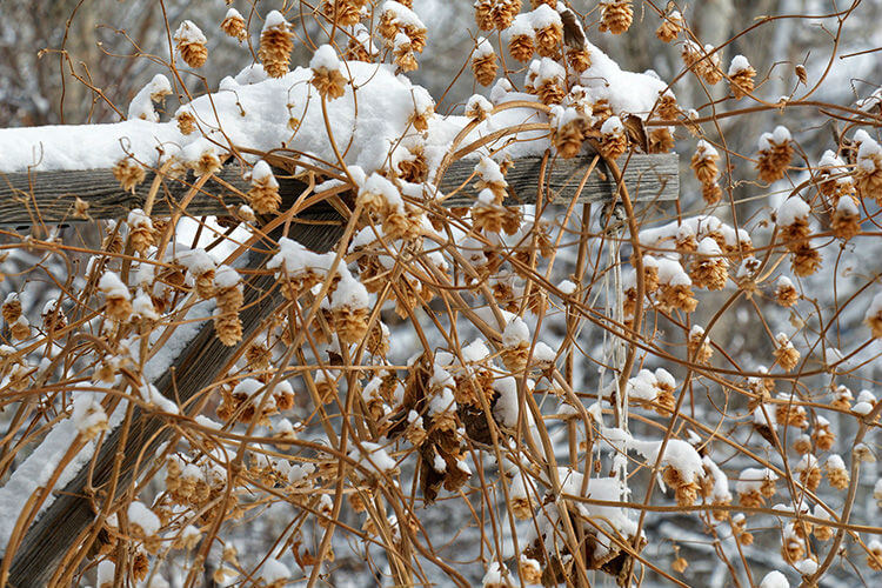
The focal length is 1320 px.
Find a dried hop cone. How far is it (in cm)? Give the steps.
Location: (275, 45)
Opposite edges: (275, 77), (276, 11)
Apparent span = √((276 - 275)² + (77 - 11)²) = 66 px
Actual span ≈ 4.8 cm
Distance from the camera = focal length · actual span / apparent span = 1320 · 4.8 / 66 = 96.0 cm
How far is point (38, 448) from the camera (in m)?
1.033
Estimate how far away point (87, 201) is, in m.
0.982
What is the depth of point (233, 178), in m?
1.025
